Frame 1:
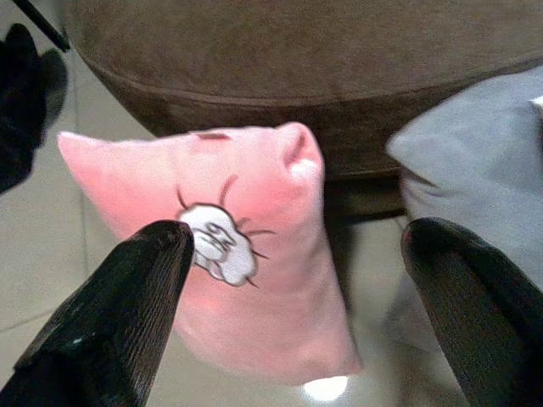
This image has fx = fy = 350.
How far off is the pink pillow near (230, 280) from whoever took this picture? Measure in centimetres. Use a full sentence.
From where the picture was taken, the pink pillow near (230, 280) is about 30.1 cm away.
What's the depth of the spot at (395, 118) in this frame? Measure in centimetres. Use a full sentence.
The spot at (395, 118) sits 25.9 cm from the camera.
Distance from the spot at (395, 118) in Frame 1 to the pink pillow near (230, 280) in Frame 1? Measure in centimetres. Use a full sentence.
The spot at (395, 118) in Frame 1 lies at a distance from the pink pillow near (230, 280) in Frame 1 of about 18.9 cm.
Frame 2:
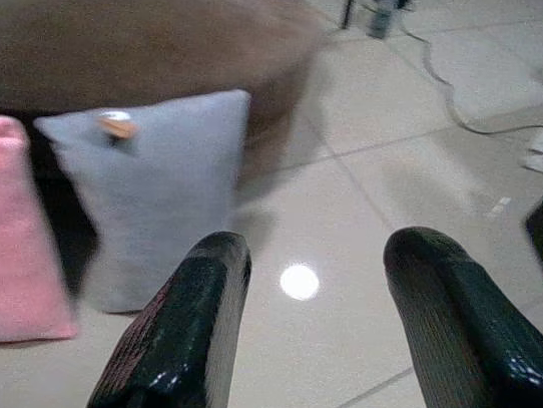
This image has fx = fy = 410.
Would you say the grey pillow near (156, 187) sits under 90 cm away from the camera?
yes
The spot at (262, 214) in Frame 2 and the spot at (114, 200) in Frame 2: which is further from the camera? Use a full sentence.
Of the spot at (262, 214) in Frame 2 and the spot at (114, 200) in Frame 2, the one sitting further away is the spot at (262, 214) in Frame 2.
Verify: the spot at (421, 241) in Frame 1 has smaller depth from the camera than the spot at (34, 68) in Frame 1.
yes
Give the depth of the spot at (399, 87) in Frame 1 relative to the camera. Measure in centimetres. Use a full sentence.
The spot at (399, 87) in Frame 1 has a depth from the camera of 24.2 cm.
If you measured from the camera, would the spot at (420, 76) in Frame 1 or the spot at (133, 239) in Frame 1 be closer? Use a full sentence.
Of the two, the spot at (420, 76) in Frame 1 and the spot at (133, 239) in Frame 1, the one nearest the camera is the spot at (133, 239) in Frame 1.
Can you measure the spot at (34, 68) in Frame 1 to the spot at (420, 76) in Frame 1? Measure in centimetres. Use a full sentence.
The distance separating the spot at (34, 68) in Frame 1 and the spot at (420, 76) in Frame 1 is roughly 104.4 cm.
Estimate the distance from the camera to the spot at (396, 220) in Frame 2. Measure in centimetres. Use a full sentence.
The spot at (396, 220) in Frame 2 sits 102.4 cm from the camera.
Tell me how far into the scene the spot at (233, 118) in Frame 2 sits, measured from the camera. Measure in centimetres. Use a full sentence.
The camera's distance to the spot at (233, 118) in Frame 2 comes out to 64.3 cm.
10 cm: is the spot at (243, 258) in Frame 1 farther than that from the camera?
yes
